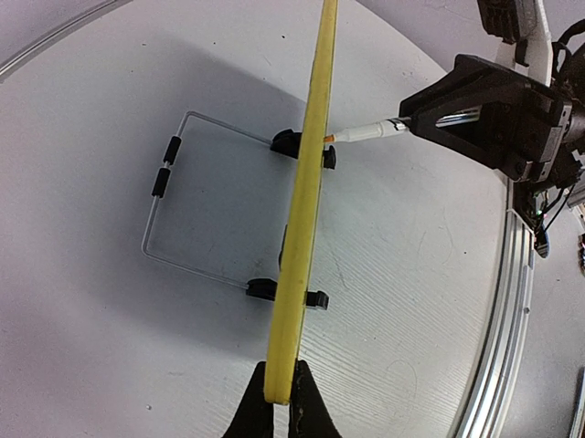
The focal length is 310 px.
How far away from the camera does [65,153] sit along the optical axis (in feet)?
0.822

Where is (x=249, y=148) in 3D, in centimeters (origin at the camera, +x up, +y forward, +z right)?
(7.0, 32.5, -3.7)

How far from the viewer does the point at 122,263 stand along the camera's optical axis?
0.781 feet

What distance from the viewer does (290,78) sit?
38.9 centimetres

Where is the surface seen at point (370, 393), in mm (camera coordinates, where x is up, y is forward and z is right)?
(-181, 268, 86)

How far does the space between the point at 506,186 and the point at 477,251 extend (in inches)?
8.48

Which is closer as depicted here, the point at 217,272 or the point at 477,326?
the point at 217,272

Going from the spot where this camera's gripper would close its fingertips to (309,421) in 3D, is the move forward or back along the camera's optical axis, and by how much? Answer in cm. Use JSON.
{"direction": "back", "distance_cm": 3.3}

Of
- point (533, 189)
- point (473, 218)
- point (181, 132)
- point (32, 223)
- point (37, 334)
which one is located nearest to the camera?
point (37, 334)

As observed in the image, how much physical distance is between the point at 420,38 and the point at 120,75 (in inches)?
24.72

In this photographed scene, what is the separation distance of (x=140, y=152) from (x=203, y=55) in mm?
167

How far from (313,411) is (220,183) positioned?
0.255 metres

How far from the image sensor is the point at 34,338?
185 millimetres

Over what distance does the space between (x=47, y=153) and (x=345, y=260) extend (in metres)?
0.326

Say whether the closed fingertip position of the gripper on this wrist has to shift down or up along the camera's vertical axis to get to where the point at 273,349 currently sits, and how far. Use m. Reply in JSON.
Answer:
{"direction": "up", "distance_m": 0.022}

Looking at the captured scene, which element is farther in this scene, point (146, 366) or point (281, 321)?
point (146, 366)

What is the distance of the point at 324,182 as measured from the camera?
1.124ft

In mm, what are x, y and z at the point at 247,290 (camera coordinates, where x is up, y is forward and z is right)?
(-68, 268, -33)

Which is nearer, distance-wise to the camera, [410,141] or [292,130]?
[292,130]

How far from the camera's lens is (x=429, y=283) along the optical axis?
344mm

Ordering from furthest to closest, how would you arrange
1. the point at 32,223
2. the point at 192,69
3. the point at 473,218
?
the point at 473,218
the point at 192,69
the point at 32,223

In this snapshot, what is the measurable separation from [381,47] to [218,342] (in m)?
0.557

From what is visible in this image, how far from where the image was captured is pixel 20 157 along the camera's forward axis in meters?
0.231

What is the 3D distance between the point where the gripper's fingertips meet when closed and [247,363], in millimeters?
172

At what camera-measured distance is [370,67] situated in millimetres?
470

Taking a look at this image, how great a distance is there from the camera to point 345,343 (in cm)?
28.1

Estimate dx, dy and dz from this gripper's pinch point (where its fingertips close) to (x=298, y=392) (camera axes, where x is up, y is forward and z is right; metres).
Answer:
(0.005, -0.021, 0.003)
